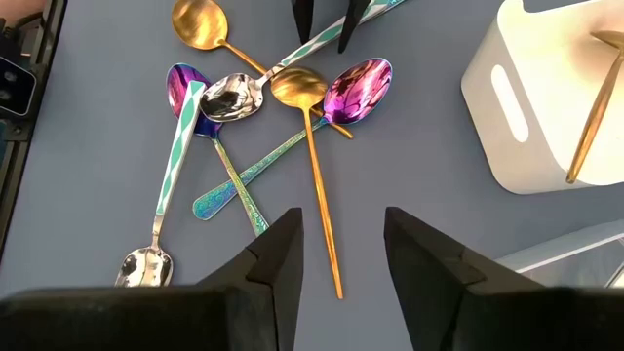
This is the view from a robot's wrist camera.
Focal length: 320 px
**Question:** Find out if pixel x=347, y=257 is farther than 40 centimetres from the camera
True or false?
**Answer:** False

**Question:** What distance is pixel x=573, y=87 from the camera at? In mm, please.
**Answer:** 281 millimetres

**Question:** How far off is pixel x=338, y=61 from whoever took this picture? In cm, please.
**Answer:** 30.2 centimetres

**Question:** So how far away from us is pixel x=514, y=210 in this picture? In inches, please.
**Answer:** 10.3 inches

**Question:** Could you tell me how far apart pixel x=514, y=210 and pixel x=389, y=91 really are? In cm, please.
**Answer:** 14.8 centimetres

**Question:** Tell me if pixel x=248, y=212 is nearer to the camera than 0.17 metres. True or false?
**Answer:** False

